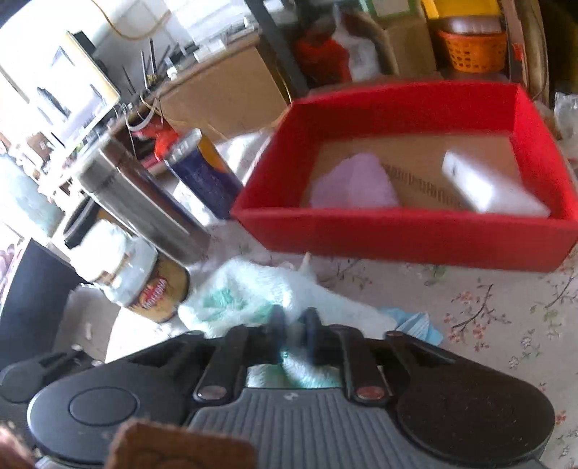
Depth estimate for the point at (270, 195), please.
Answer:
26.6 centimeters
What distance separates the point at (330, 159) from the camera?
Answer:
31.5 centimeters
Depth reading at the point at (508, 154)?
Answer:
20.5 centimeters
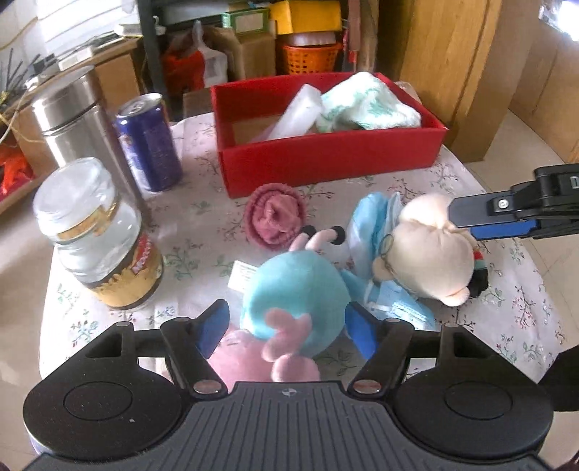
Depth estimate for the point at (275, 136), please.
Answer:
27.8 centimeters
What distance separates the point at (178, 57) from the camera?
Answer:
55.1 centimeters
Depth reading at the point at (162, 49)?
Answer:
52.9 centimeters
